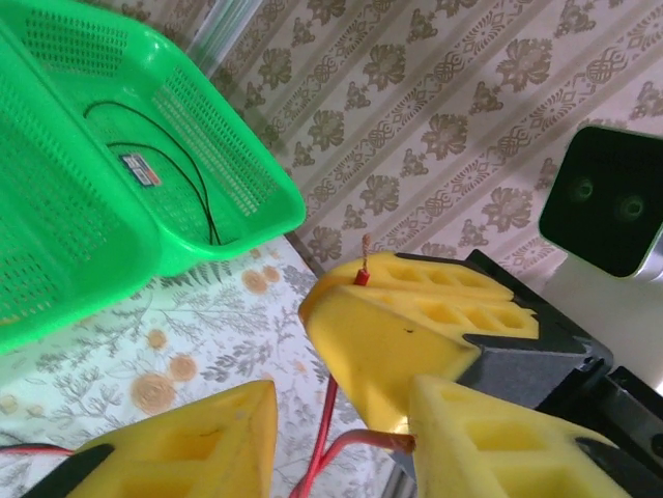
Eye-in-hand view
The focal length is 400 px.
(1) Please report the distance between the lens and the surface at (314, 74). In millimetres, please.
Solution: 658 millimetres.
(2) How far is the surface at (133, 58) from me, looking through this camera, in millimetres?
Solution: 581 millimetres.
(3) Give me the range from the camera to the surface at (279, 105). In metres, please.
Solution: 0.696 metres.
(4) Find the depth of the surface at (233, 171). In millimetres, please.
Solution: 607 millimetres.
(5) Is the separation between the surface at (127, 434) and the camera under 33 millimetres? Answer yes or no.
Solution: No.
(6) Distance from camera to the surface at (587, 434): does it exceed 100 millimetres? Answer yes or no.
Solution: No.
